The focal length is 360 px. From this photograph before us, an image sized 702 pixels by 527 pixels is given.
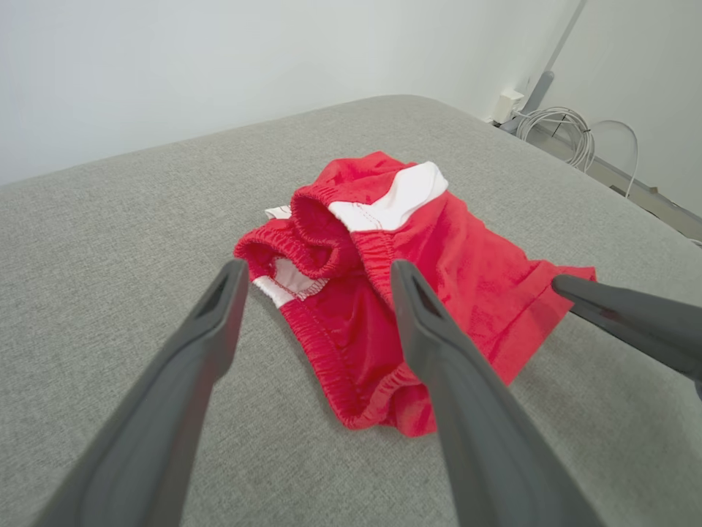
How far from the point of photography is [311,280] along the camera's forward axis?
0.197 meters

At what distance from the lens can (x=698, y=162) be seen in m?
0.986

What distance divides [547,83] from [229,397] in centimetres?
134.4

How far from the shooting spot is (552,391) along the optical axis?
0.214 metres

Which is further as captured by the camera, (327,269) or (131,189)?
(131,189)

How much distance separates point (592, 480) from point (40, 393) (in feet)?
0.878

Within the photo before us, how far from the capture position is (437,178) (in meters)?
0.218

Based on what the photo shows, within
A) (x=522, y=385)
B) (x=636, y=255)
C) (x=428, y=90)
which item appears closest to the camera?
(x=522, y=385)

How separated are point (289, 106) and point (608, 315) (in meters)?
0.526

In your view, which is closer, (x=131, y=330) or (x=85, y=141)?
(x=131, y=330)

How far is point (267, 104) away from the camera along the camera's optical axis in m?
0.530

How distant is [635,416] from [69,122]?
559 millimetres

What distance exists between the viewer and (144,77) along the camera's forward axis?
384mm

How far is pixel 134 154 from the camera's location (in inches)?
11.02

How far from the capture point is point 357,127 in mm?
387

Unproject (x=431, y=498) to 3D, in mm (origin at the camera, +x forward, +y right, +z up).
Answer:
(160, 34, -101)

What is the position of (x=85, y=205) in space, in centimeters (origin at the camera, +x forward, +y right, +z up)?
(22.3, -18.3, 4.0)

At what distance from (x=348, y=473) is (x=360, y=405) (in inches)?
1.12

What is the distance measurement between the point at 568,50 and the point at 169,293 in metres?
1.344

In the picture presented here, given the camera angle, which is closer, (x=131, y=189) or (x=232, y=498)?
(x=232, y=498)

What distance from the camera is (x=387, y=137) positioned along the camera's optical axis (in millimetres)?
379

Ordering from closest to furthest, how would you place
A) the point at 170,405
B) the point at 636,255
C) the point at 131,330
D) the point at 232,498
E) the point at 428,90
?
the point at 170,405 → the point at 232,498 → the point at 131,330 → the point at 636,255 → the point at 428,90

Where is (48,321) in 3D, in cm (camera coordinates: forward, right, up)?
(16.1, -15.2, -3.0)
